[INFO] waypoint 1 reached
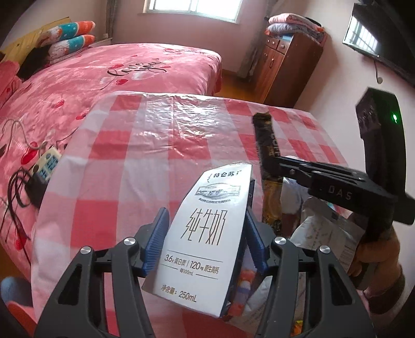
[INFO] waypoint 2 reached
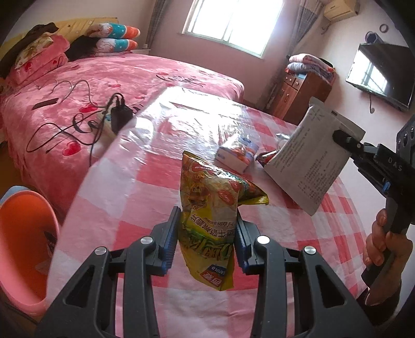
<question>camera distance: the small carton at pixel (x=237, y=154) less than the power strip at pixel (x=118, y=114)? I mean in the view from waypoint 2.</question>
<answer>yes</answer>
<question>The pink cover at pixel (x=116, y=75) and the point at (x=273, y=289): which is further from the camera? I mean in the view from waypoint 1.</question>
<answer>the pink cover at pixel (x=116, y=75)</answer>
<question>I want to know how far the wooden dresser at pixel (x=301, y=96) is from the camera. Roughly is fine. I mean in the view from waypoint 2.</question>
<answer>1234 millimetres</answer>
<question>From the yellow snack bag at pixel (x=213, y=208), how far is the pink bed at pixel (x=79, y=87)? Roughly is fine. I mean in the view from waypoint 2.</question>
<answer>884 millimetres</answer>
